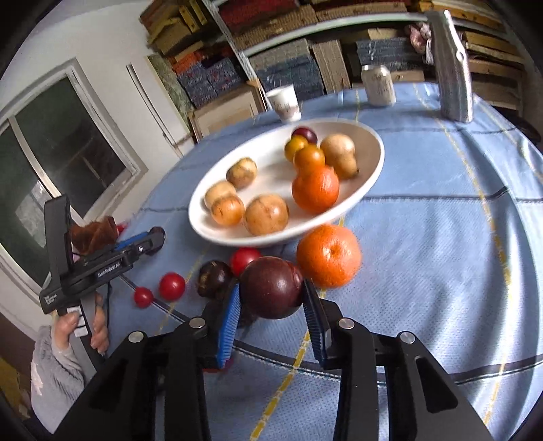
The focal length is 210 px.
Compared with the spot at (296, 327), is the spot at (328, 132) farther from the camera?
yep
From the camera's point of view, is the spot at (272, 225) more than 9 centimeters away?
yep
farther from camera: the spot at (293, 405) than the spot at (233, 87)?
nope
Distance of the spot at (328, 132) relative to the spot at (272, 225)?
roughly 19.9 centimeters
